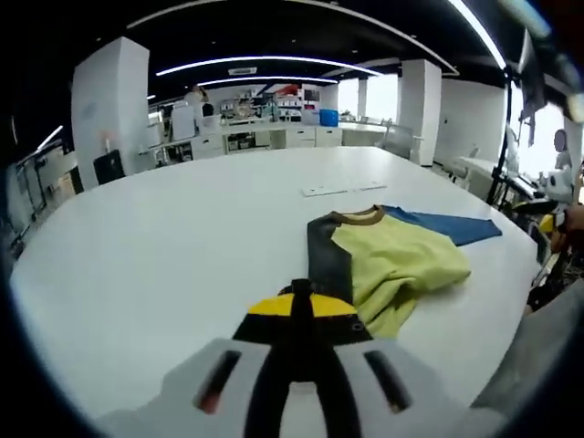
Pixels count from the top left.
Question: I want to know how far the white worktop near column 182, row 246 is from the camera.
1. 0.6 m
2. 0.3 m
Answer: 2

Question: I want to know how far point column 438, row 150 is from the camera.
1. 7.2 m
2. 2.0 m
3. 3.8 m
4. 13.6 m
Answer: 3

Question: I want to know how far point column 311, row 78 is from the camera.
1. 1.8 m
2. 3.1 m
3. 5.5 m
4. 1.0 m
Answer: 3

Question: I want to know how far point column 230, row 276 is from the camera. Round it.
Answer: 0.3 m.

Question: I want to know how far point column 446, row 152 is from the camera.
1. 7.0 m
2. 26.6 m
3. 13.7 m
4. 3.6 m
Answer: 4

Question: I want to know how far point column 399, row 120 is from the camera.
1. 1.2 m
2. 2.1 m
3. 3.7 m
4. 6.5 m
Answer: 3

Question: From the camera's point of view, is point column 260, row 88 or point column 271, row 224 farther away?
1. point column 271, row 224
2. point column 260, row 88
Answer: 2

